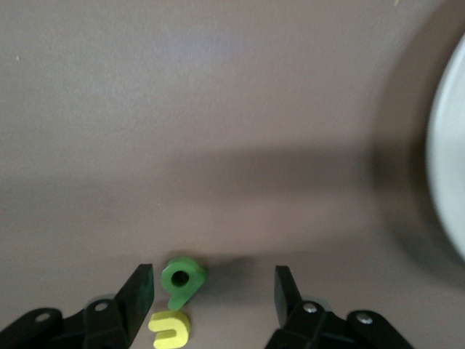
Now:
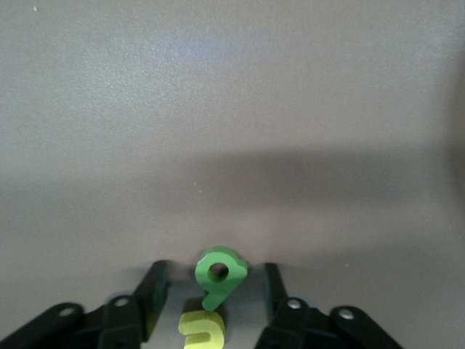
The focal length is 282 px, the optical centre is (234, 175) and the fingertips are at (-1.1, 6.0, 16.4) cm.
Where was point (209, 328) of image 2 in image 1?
[175, 325]
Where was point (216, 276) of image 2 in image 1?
[179, 281]
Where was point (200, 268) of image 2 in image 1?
[165, 275]
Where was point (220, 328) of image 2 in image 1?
[184, 325]
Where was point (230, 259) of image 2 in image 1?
[191, 267]
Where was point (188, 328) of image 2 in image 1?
[157, 326]
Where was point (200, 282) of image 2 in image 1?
[165, 287]
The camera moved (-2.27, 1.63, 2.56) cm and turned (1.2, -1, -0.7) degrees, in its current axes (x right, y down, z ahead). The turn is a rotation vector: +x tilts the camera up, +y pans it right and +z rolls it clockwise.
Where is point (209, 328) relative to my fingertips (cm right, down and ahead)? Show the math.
Same point in image 1: (175, 325)
Lens distortion: small
Without the rotation = (175, 325) rotated by (-1.2, 1, 0.7) degrees = (178, 331)
Parallax in x = 178 − 209 = -31 px
Pixels from centre = 178 − 234 = -56 px
Depth = (focal length × move right − pixels from centre × move ahead) / parallax = (282 × (-2.27) − (-56) × 2.56) / (-31) = (-640.14 − (-143.36)) / (-31) = -496.78 / (-31) = 16.0 cm
Right of the camera = (x − centre x) × depth / focal length = (209 − 234) × 16.0 / 282 = -1.4 cm
Down from the camera = (y − centre y) × depth / focal length = (328 − 175) × 16.0 / 282 = 8.7 cm
From the fingertips = (right, down, depth) − fingertips = (-1.4, 8.7, 16.0) − (-1.1, 6.0, 16.4) = (-0.3, 2.7, -0.4) cm
Is that point where the fingertips would close? no
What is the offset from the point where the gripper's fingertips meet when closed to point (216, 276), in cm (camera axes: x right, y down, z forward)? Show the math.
Same point in image 1: (179, 281)
Lens distortion: small
Without the rotation = (179, 281) rotated by (-1.2, 1, 0.7) degrees = (182, 287)
Parallax in x = 182 − 216 = -34 px
Pixels from centre = 182 − 234 = -52 px
Depth = (focal length × move right − pixels from centre × move ahead) / parallax = (282 × (-2.27) − (-52) × 2.56) / (-34) = (-640.14 − (-133.12)) / (-34) = -507.02 / (-34) = 14.9 cm
Right of the camera = (x − centre x) × depth / focal length = (216 − 234) × 14.9 / 282 = -1.0 cm
Down from the camera = (y − centre y) × depth / focal length = (276 − 175) × 14.9 / 282 = 5.3 cm
From the fingertips = (right, down, depth) − fingertips = (-1.0, 5.3, 14.9) − (-1.1, 6.0, 16.4) = (0.1, -0.7, -1.5) cm
Is that point where the fingertips would close? yes
